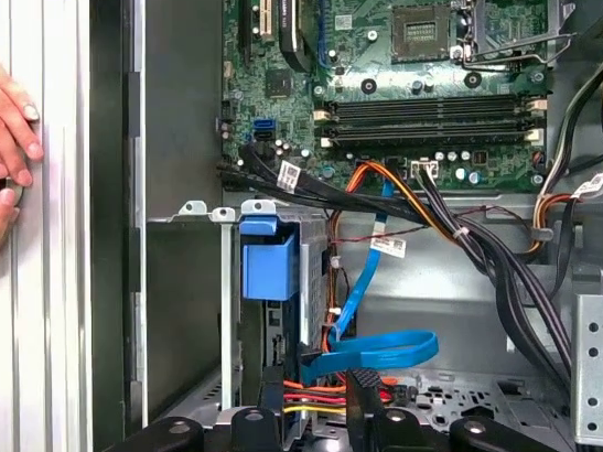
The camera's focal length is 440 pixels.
Operator: Report the depth value at the point at (x=239, y=422).
A: 195 millimetres
B: 109 millimetres
Robot: B
Operator: Depth estimate for the point at (x=221, y=151), please.
A: 359 millimetres
B: 198 millimetres
Robot: A
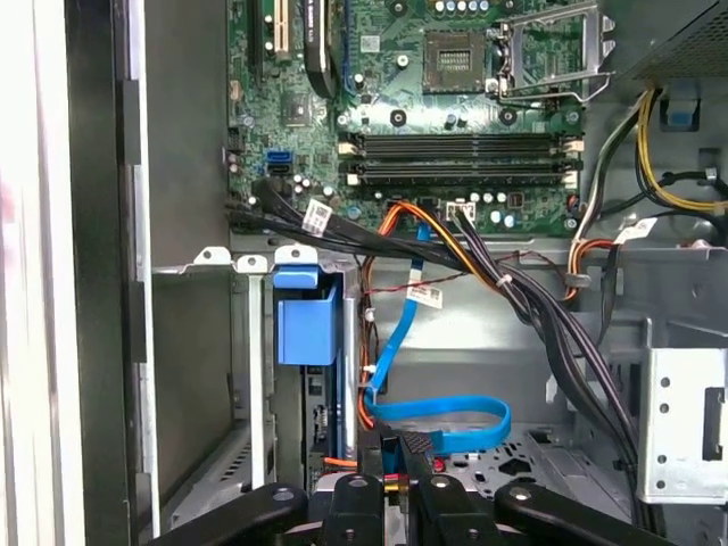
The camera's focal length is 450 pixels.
Operator: Report the depth value at the point at (x=565, y=158).
A: 301 millimetres
B: 94 millimetres
C: 168 millimetres
Robot: A
Operator: Depth estimate for the point at (x=660, y=486), please.
A: 103 millimetres
B: 288 millimetres
C: 172 millimetres
D: 62 millimetres
Robot: C
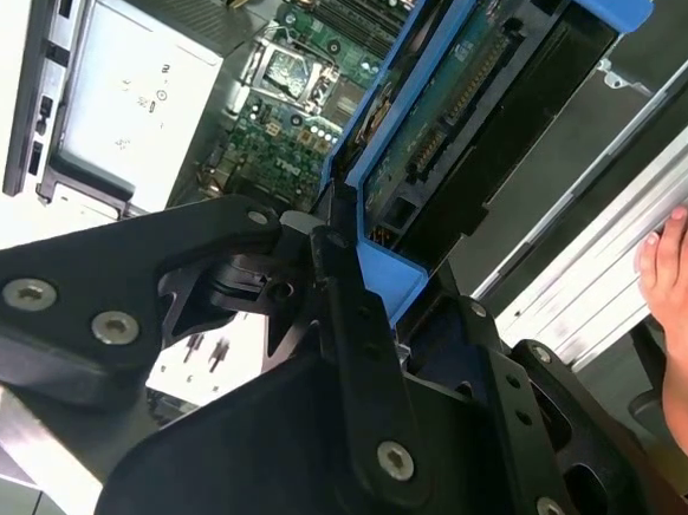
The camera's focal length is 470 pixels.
Operator: Report the depth value at the point at (x=323, y=39).
A: 403 millimetres
B: 3621 millimetres
C: 838 millimetres
D: 1742 millimetres
Robot: A
Operator: Depth estimate for the point at (x=427, y=56), please.
A: 394 millimetres
B: 139 millimetres
C: 234 millimetres
D: 664 millimetres
Robot: B
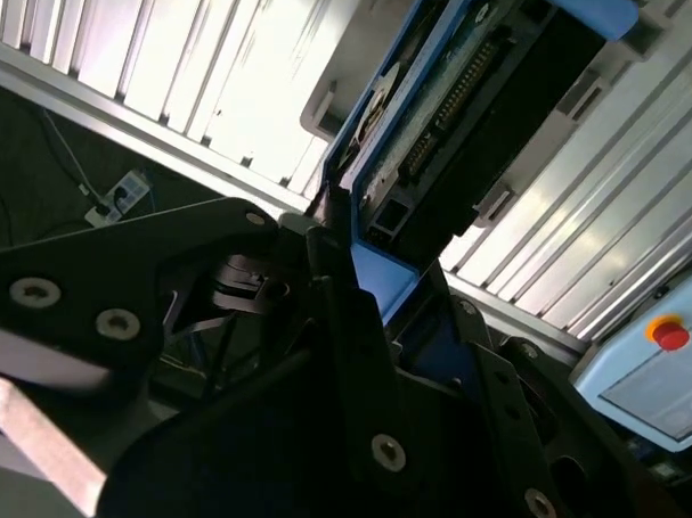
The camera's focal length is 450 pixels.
Operator: Report the depth value at the point at (x=78, y=268).
A: 38 millimetres
B: 75 millimetres
C: 53 millimetres
Robot: B
Operator: Depth estimate for the point at (x=103, y=132), please.
A: 840 millimetres
B: 404 millimetres
Robot: B
